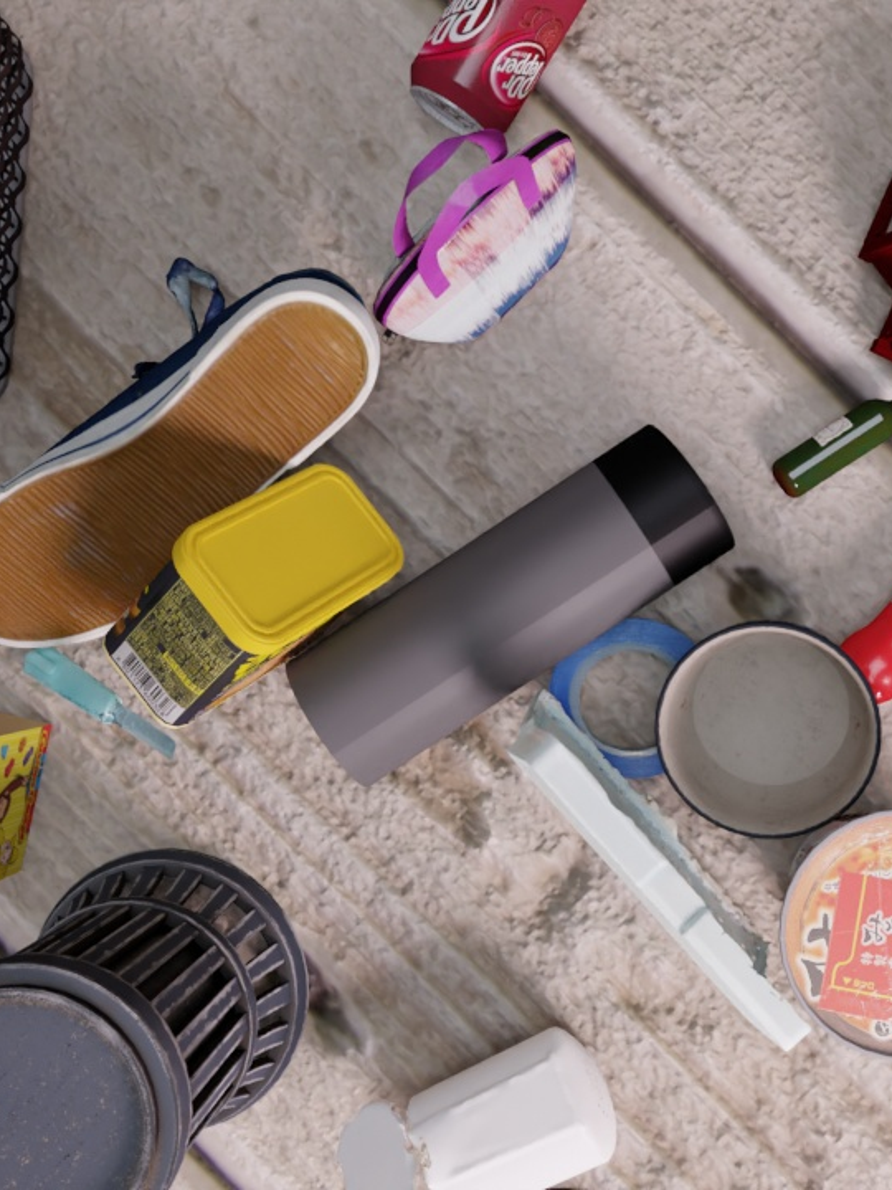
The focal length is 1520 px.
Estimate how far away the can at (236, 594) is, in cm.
79.9
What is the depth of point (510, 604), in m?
0.786
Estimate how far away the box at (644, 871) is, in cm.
78.4
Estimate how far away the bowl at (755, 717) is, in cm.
80.8
